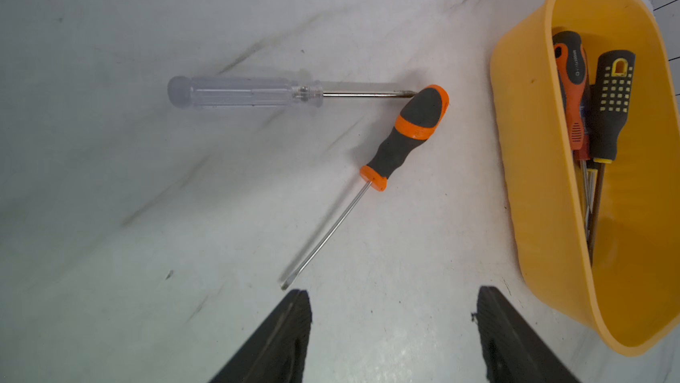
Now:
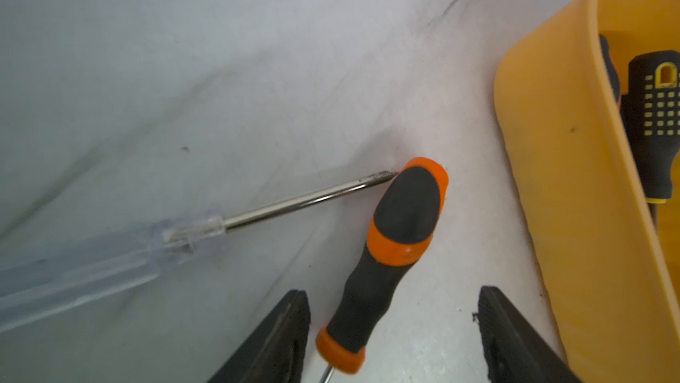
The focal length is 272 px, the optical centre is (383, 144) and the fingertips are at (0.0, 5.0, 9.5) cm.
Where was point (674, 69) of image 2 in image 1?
[625, 63]
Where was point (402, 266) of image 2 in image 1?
[415, 139]
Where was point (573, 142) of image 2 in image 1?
[531, 89]
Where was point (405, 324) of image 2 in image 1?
[410, 189]
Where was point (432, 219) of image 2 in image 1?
[436, 117]
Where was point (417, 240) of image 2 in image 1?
[426, 126]
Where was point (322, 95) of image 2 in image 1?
[377, 38]
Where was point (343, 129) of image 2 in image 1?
[387, 62]
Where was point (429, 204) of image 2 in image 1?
[435, 109]
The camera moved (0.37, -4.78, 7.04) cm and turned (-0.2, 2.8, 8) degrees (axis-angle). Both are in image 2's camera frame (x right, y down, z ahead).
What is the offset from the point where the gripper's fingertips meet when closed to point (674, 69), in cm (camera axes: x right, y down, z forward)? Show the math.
Match in image 1: (625, 63)
Lens distortion: small
With the camera's turn undone = (625, 63) rotated by (0.2, -2.8, -8) degrees = (590, 34)
Shift in x = 590 - 674 = -84 px
Pixels from centre = 590 - 383 = 207 px
Depth = (focal length × move right - pixels from centre × move ahead) / shift = (272 × 0.37 - 207 × 7.04) / (-84) = (100.64 - 1457.28) / (-84) = -1356.64 / (-84) = 16.2 cm
Right of the camera ≈ 17.4 cm
Down from the camera ≈ -4.2 cm
From the fingertips = (right, down, depth) - fingertips = (17.4, -4.2, 16.2) - (0.0, 5.0, 9.5) = (17.4, -9.2, 6.7) cm
Is that point where the fingertips would close? no
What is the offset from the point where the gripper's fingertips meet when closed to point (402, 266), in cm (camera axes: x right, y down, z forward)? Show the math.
Match in image 1: (415, 139)
Lens distortion: small
With the camera's turn undone = (415, 139) rotated by (0.2, -2.8, -8) degrees = (401, 135)
Shift in y = 135 - 266 = -131 px
Pixels from centre = 135 - 144 = -9 px
Depth = (focal length × move down - pixels from centre × move ahead) / shift = (272 × (-4.78) - (-9) × 7.04) / (-131) = (-1300.16 - (-63.36)) / (-131) = -1236.8 / (-131) = 9.4 cm
Right of the camera ≈ 0.7 cm
Down from the camera ≈ 4.0 cm
From the fingertips = (right, down, depth) - fingertips = (0.7, 4.0, 9.4) - (0.0, 5.0, 9.5) = (0.7, -1.0, -0.1) cm
Is that point where the fingertips would close? yes
